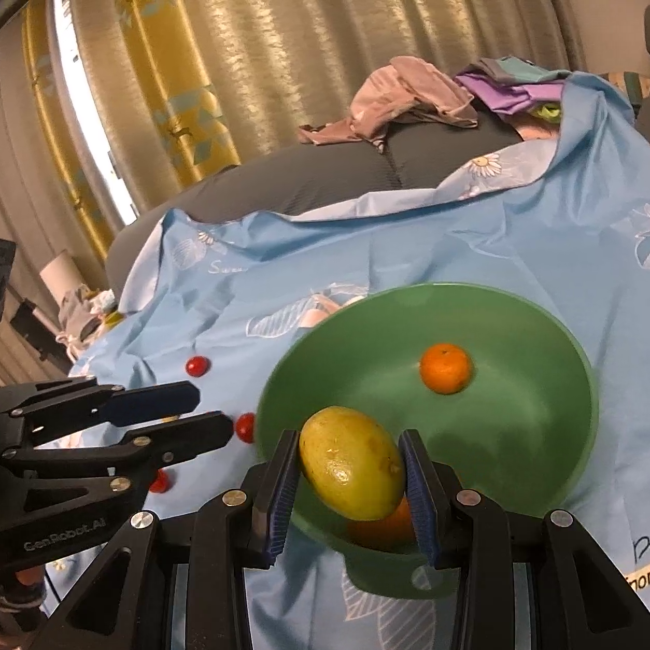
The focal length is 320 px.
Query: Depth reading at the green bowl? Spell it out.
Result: eight inches
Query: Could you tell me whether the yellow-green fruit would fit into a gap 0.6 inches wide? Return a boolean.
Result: false
